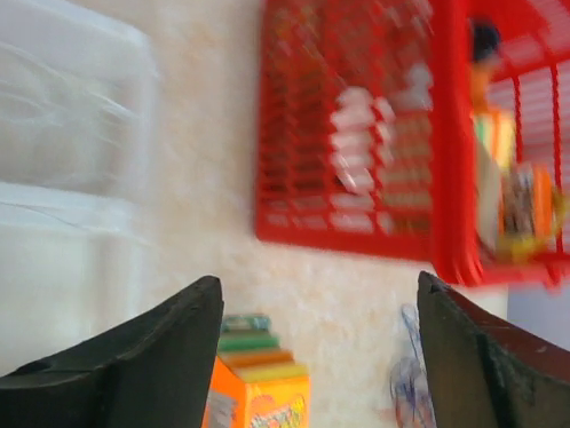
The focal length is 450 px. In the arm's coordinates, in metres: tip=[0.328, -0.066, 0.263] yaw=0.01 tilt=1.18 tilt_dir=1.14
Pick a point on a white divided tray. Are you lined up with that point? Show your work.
White divided tray: at (50, 79)
Where the gripper would land, going straight down: (75, 284)
Gap right in the image ≈ -0.031 m
Gap up in the image ≈ 0.138 m
Image right, in the arm's axes = (cos(yaw), sin(yaw)) = (cos(0.01), sin(0.01)) = (1.000, 0.010)
Image up, in the arm's axes = (-sin(yaw), cos(yaw)) = (-0.010, 1.000)
Move = gap right × image right + gap up × image up = -0.031 × (1.000, 0.010) + 0.138 × (-0.010, 1.000) = (-0.032, 0.138) m
Target = tip + move = (0.328, -0.066) + (-0.032, 0.138) = (0.296, 0.072) m
Length of the move = √((-0.032)² + 0.138²) = 0.142 m
Lined up (within 0.02 m)? 0.142 ≥ 0.02, so no
